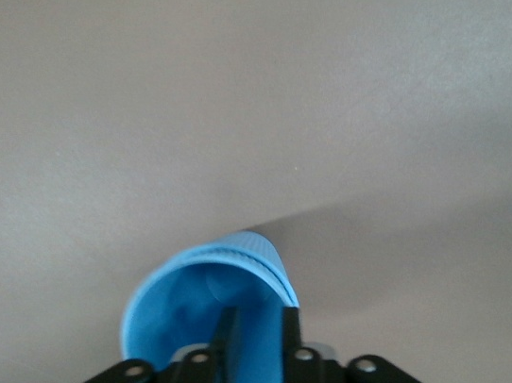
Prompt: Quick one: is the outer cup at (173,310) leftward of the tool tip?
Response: Yes

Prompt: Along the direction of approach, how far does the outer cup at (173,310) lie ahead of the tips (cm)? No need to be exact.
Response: 5 cm

